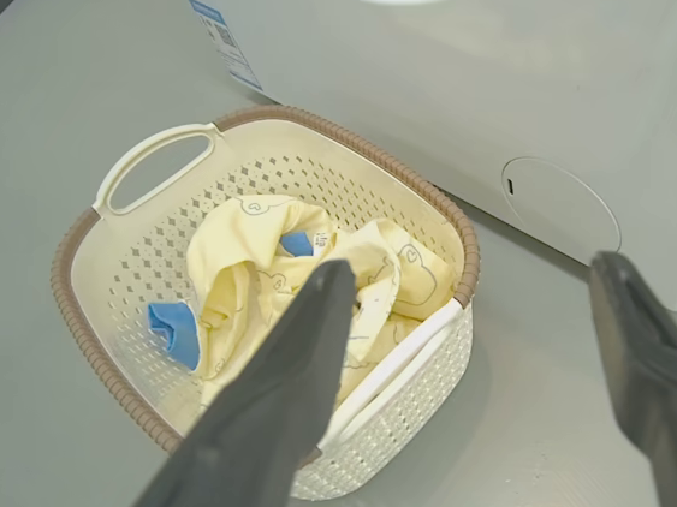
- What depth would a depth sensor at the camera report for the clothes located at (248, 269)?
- Close to 0.53 m.
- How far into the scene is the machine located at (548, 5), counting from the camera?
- The machine located at (548, 5) sits about 0.30 m away.
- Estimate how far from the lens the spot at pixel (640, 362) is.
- 0.09 m.
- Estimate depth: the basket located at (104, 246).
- I'd say 0.51 m.
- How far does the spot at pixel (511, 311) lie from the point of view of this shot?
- The spot at pixel (511, 311) sits about 0.50 m away.
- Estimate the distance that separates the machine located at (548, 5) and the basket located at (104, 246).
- Around 0.37 m.
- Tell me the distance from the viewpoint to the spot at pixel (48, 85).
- Approximately 0.92 m.
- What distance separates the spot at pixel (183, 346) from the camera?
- The spot at pixel (183, 346) sits about 0.54 m away.
